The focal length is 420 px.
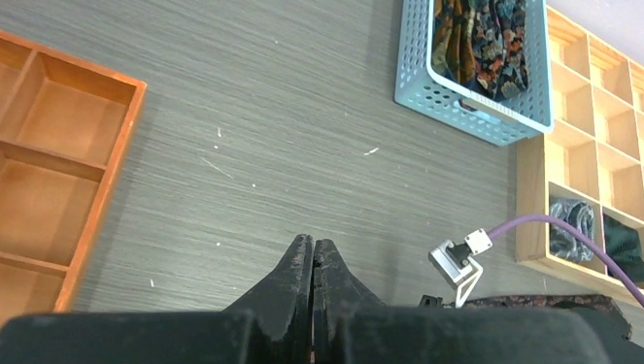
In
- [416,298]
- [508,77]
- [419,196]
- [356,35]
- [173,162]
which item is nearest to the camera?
[173,162]

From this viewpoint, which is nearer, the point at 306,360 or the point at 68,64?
the point at 306,360

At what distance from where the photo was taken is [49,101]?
0.379 metres

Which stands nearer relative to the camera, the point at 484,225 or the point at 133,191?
the point at 133,191

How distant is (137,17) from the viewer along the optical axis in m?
0.445

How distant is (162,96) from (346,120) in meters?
0.212

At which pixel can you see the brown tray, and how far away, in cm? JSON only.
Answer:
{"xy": [53, 153], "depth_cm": 32.8}

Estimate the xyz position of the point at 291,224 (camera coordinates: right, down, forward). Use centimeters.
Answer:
(-3.2, 4.6, 44.7)

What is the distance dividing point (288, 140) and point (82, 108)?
206mm

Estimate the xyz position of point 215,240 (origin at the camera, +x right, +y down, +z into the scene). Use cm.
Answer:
(-10.4, 5.7, 40.7)

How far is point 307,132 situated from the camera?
0.489m

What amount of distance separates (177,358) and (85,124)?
0.416 meters

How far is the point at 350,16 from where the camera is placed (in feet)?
1.886

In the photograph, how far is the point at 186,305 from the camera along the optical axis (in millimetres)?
379

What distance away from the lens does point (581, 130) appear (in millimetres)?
643

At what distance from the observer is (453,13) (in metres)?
0.607

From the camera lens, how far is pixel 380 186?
20.05 inches

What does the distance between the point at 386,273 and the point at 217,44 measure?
322mm
